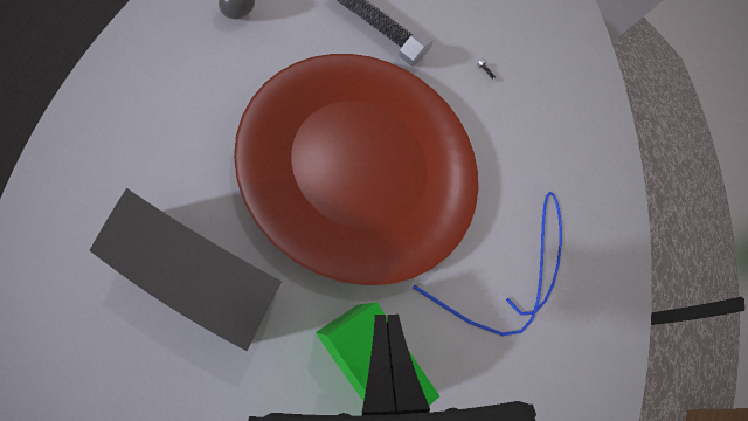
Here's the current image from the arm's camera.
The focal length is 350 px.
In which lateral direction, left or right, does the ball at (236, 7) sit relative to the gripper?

Left.

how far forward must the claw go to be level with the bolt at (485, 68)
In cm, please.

About 27.7 centimetres.

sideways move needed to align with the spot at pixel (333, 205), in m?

Left: 0.032 metres.

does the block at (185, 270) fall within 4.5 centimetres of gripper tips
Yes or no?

No.

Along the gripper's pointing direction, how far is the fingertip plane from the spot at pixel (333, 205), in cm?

About 11.6 centimetres.

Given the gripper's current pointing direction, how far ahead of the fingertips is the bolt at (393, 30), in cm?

About 24.7 centimetres.

